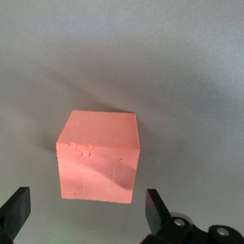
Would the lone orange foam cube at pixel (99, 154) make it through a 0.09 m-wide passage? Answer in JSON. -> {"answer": true}
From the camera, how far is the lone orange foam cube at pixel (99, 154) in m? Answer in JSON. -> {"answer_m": 0.149}
